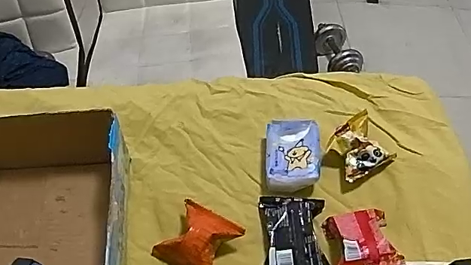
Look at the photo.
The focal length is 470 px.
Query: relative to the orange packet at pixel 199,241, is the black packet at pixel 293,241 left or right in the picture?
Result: right
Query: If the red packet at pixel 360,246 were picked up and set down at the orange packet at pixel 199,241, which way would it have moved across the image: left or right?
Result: left
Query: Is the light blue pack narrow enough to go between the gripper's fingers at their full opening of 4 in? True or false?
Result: true
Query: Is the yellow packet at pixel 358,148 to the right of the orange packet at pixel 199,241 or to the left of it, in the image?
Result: right
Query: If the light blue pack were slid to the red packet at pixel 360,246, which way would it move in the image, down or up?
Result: down
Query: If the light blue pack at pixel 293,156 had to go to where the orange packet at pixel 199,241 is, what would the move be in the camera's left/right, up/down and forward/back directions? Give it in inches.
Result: left by 4.6, then down by 3.7, then back by 3.2
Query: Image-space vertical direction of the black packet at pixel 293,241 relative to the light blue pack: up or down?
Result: down
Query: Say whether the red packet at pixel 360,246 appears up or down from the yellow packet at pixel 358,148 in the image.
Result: down
